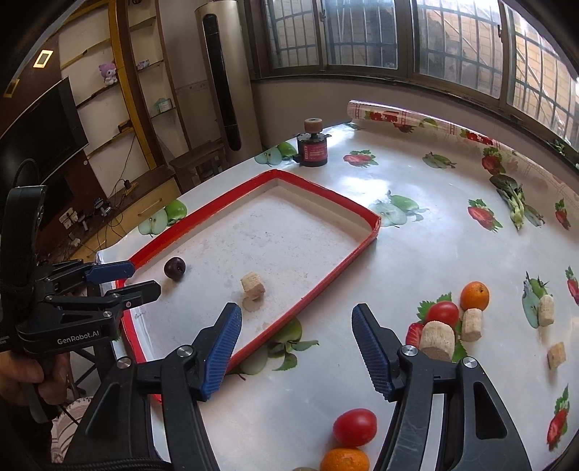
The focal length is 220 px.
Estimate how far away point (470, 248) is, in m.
0.237
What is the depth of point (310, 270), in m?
0.244
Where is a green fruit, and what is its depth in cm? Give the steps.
Position in the image: (290, 332)
Edges: (279, 343), (301, 324)
Size in the image = √((301 − 279)² + (343 − 324)²) = 29 px
Physical size ≈ 2.7 cm
Distance = focal length × physical size / size in the image = 220 × 2.7 / 29 = 20.5 cm
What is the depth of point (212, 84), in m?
1.406
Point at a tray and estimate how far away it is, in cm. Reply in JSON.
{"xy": [280, 226], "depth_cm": 29.6}
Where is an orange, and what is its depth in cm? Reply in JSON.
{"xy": [475, 295], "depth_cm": 16.7}
